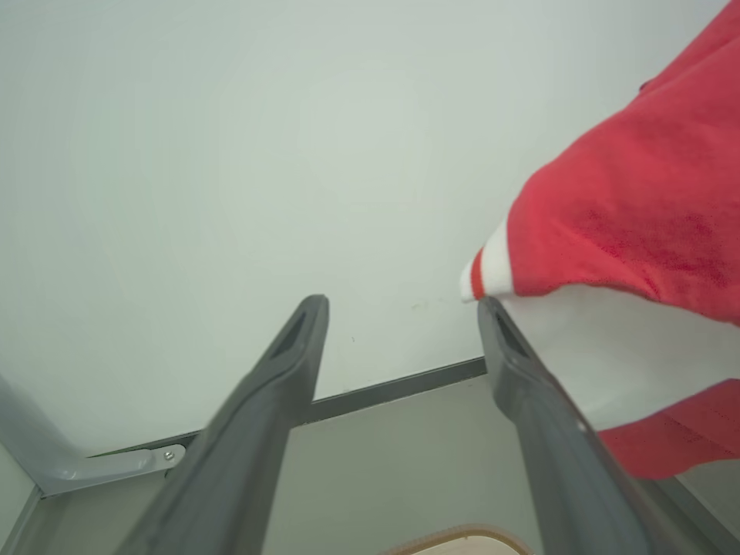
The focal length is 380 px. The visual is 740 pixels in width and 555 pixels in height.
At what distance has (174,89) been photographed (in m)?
0.44

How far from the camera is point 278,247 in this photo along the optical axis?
0.55m

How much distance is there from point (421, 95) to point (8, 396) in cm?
70.9

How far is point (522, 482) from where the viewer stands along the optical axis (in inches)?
21.84

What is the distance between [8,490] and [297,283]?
481mm

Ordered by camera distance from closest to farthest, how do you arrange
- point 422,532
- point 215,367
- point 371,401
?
point 422,532 → point 215,367 → point 371,401

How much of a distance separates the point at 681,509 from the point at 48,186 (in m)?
0.90

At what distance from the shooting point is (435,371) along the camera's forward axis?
73.3 centimetres

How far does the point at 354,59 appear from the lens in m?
0.47

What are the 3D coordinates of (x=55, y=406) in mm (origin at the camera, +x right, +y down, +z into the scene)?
(-472, 194, 568)

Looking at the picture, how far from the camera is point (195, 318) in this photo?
0.56 m

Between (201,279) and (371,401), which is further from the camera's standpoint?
(371,401)

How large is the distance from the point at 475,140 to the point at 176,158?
0.40 m

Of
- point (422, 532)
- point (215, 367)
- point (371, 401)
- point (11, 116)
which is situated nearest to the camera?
point (11, 116)

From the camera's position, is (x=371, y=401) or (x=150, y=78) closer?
(x=150, y=78)

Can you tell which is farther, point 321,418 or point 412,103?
point 321,418

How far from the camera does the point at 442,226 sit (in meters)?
0.60

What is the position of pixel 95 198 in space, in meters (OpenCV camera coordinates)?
(-0.328, -0.095, 0.468)

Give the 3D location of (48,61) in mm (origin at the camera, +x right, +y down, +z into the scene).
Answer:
(-334, -225, 402)

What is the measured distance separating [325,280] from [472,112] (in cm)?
32.7

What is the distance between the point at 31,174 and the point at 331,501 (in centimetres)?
57.9

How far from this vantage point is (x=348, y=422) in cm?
69.4

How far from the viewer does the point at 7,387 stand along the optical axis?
1.752 feet
